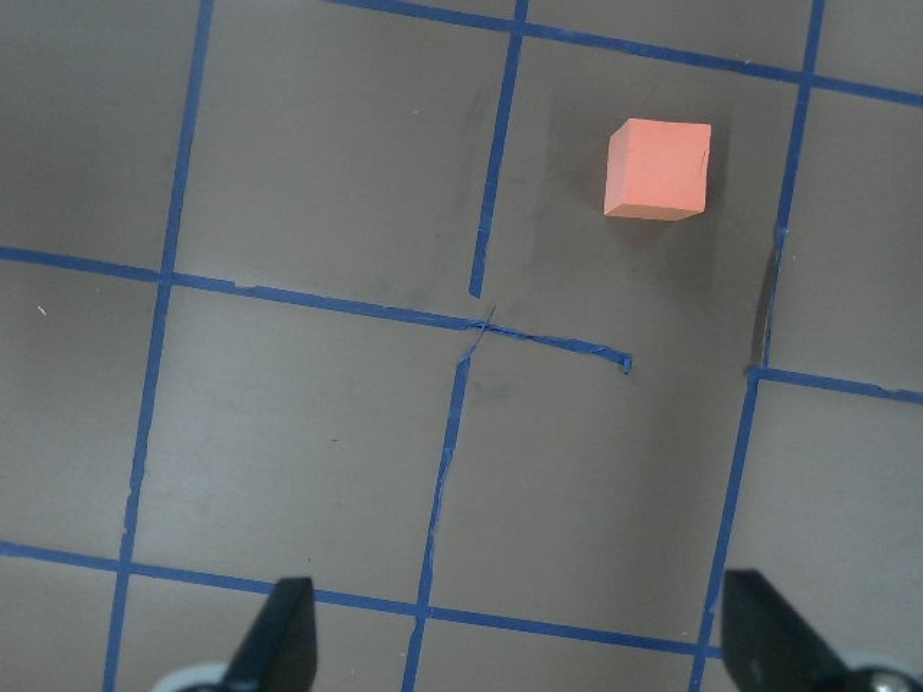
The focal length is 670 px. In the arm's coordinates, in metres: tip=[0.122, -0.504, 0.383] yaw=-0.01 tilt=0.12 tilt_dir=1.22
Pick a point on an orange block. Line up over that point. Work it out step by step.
Orange block: pixel (658, 159)
Going straight down, the gripper lands at: (466, 423)
Error right in the picture ≈ 0.140 m
Error up in the picture ≈ 0.192 m
Picture right, in the arm's axes = (cos(yaw), sin(yaw)) = (cos(-0.01), sin(-0.01)) = (1.000, -0.010)
Picture up, in the arm's axes = (-sin(yaw), cos(yaw)) = (0.010, 1.000)
Move = error right · picture right + error up · picture up = 0.140 · (1.000, -0.010) + 0.192 · (0.010, 1.000) = (0.142, 0.191) m
Goal = tip + move = (0.122, -0.504) + (0.142, 0.191) = (0.264, -0.313) m
Length of the move = √(0.142² + 0.191²) = 0.238 m
Already lined up (within 0.02 m)? 0.238 ≥ 0.02, so no
